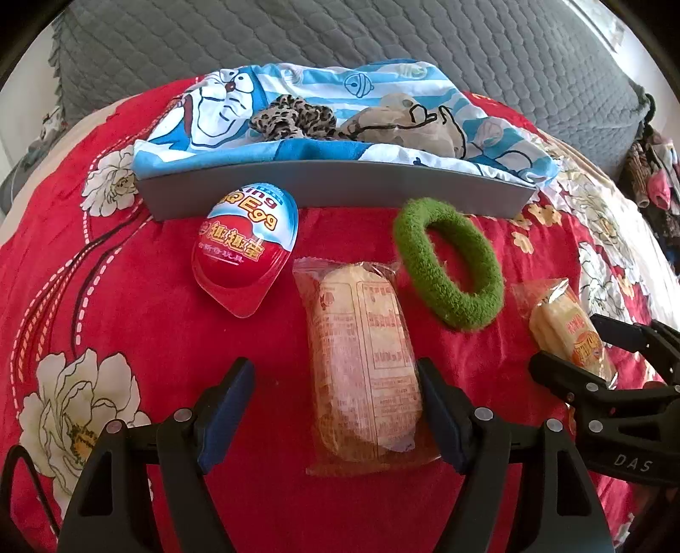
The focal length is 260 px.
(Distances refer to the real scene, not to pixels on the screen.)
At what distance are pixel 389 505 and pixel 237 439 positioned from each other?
72 millimetres

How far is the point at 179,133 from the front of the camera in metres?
0.158

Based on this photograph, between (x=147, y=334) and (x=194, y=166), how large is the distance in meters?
0.096

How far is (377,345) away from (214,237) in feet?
0.278

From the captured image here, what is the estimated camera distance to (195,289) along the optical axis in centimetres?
12.8

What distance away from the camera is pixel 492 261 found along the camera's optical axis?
0.130 m

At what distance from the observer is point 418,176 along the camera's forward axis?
0.149m

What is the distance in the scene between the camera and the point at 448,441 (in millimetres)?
70

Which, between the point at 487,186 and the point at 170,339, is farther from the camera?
the point at 487,186

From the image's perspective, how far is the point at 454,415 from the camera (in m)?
0.072

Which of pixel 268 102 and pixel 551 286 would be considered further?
pixel 268 102

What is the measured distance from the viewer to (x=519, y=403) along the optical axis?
106mm

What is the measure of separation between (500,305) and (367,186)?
105mm

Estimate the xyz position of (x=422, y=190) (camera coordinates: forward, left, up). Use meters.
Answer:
(0.159, -0.057, 0.067)

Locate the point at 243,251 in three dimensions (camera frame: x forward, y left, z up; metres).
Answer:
(0.111, 0.041, 0.018)

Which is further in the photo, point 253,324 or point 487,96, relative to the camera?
point 487,96

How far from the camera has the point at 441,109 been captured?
0.492 feet

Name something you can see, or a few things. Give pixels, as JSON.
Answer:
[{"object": "grey quilted cover", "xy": [382, 38]}]
